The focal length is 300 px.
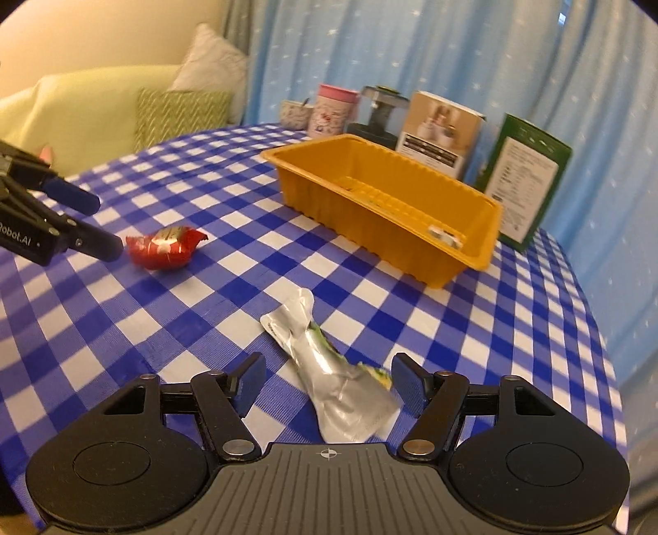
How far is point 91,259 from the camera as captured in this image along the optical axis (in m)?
0.225

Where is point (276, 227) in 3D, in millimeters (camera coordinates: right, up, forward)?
(-56, 64, 333)

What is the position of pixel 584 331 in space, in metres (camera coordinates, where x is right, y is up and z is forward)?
(0.361, -0.064, 0.317)

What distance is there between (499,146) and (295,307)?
0.407 m

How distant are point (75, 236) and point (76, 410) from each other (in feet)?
0.349

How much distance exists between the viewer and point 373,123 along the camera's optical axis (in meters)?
0.613

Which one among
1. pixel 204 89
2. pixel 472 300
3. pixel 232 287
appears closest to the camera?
pixel 232 287

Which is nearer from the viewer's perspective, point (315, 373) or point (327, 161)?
point (315, 373)

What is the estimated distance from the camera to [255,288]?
0.252 meters

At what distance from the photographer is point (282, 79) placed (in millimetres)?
1105

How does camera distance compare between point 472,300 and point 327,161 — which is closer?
point 472,300

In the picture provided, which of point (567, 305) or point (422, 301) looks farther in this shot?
point (567, 305)

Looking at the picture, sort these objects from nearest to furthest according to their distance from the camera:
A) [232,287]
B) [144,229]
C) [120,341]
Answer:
1. [120,341]
2. [232,287]
3. [144,229]

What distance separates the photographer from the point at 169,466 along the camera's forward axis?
0.047 meters

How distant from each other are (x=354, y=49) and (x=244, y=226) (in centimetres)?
91.1

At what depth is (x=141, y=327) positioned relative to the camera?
0.192m

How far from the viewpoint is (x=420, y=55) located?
0.695 m

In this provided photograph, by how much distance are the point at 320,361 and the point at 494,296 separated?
252 millimetres

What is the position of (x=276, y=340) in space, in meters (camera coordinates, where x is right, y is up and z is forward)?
(-0.036, -0.039, 0.216)

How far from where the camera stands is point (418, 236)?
263mm

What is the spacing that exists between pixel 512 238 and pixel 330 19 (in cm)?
99.1

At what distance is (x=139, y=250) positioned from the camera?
0.225 metres

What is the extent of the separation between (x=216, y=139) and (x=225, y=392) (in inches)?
22.56
